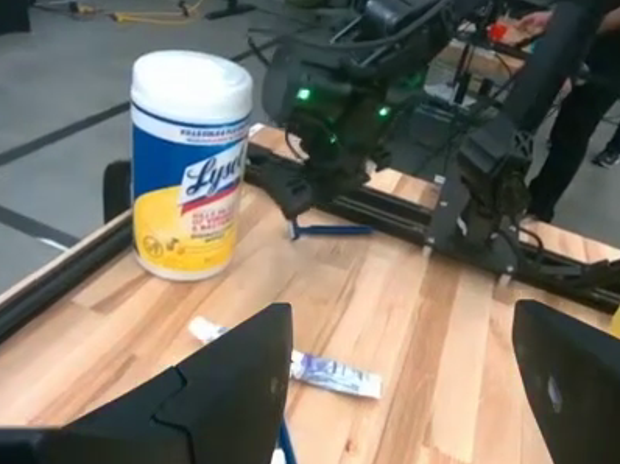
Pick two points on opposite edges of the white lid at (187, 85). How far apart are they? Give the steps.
Actual size ≈ 9.9 cm
Endpoints: (133, 85), (251, 85)
Apparent size = 251 − 133 = 118 px
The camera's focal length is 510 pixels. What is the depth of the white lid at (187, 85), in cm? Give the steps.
Depth = focal length × actual size ÷ apparent size = 510 × 9.9 ÷ 118 = 42.8 cm
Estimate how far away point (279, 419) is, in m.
0.094
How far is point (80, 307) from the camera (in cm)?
47.3
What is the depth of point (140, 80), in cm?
41.8
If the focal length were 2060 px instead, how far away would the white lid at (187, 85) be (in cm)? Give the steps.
Depth = focal length × actual size ÷ apparent size = 2060 × 9.9 ÷ 118 = 172.8 cm
